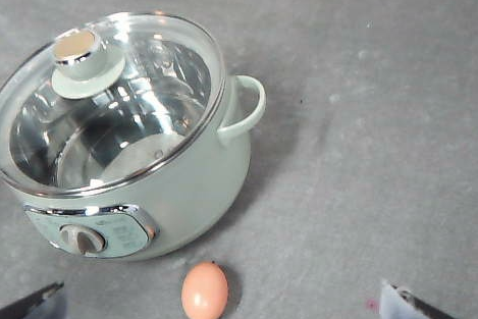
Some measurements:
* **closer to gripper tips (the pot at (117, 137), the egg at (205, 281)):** The egg.
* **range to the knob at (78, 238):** 39.7 centimeters.
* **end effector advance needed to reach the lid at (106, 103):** 40.0 centimeters.
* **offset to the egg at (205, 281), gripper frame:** Left by 2.6 centimeters, down by 14.1 centimeters and forward by 24.7 centimeters.
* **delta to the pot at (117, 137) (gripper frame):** Left by 13.6 centimeters, down by 4.6 centimeters and forward by 41.4 centimeters.
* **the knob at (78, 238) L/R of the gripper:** Left.
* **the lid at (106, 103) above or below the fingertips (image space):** Above.
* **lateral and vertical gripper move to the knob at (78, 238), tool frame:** Left by 13.4 centimeters and down by 9.7 centimeters.
